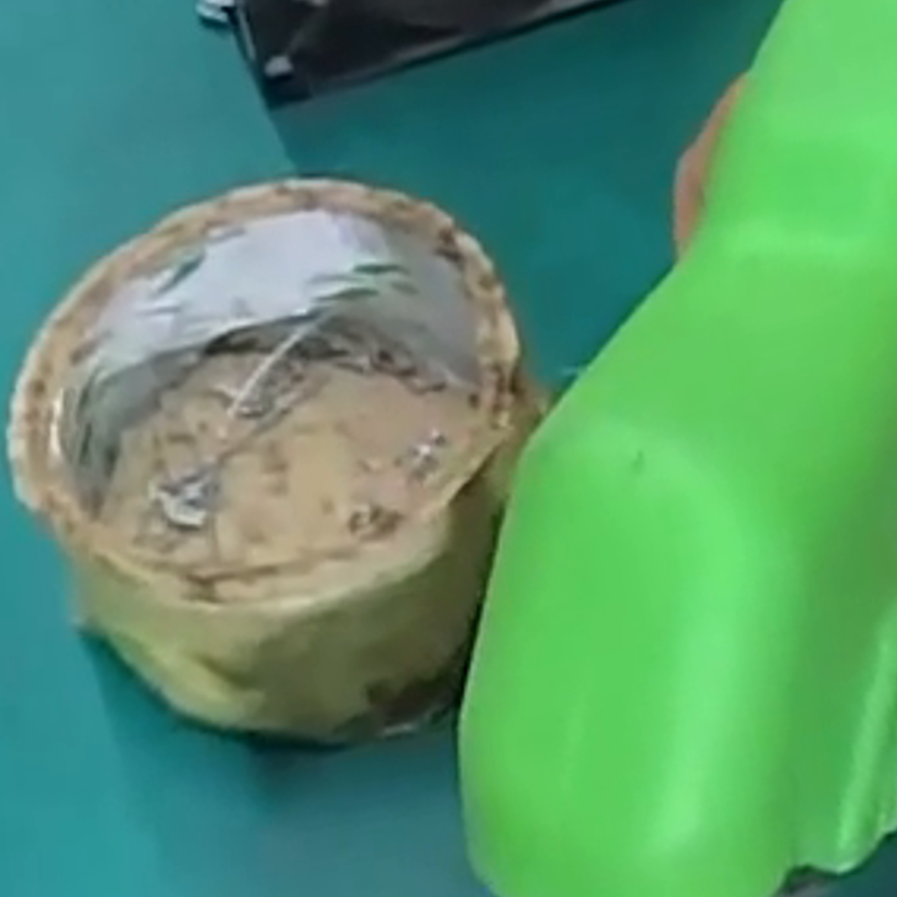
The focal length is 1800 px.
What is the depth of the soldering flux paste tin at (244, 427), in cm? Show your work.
Endpoints: (300, 177), (300, 743)
True size ≈ 9.6 cm
Apparent size = 743 - 177 = 566 px
Depth = focal length × true size / apparent size = 1800 × 9.6 / 566 = 30.5 cm
